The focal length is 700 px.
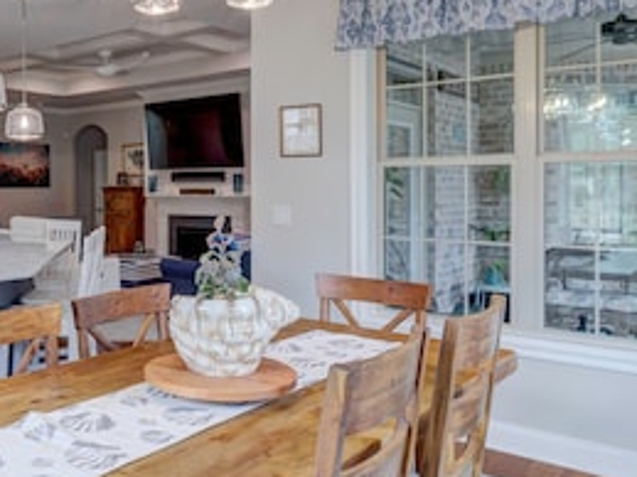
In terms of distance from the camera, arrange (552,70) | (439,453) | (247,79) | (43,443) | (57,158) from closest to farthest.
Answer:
(43,443), (439,453), (552,70), (247,79), (57,158)

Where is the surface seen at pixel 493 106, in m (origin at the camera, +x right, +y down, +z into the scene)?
(0.81, -0.67, 3.81)

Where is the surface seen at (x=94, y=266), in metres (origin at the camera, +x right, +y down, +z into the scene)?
(-1.14, 0.15, 3.42)

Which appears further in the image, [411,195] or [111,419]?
[411,195]

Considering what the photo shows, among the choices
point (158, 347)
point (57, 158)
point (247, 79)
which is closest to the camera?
point (158, 347)

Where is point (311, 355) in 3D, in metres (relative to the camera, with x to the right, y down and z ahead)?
(-0.04, 0.36, 2.25)

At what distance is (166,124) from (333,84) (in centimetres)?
530

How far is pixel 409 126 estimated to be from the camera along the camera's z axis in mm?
3997

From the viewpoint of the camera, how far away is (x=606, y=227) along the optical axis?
11.9ft

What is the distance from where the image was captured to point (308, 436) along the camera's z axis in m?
1.57

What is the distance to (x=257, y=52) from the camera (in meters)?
4.18

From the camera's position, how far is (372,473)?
1.35 metres

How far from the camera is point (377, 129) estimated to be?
3.99m

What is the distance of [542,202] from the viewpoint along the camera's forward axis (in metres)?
3.71

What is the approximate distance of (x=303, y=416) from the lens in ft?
5.54

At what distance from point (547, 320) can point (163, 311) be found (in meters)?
2.02

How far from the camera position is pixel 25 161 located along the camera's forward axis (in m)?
10.3

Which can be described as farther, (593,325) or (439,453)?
(593,325)

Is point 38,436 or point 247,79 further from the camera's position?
point 247,79

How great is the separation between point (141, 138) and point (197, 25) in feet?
14.2

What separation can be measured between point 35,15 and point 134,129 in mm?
5109

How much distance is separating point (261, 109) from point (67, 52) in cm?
373

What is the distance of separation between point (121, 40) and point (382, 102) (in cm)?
346
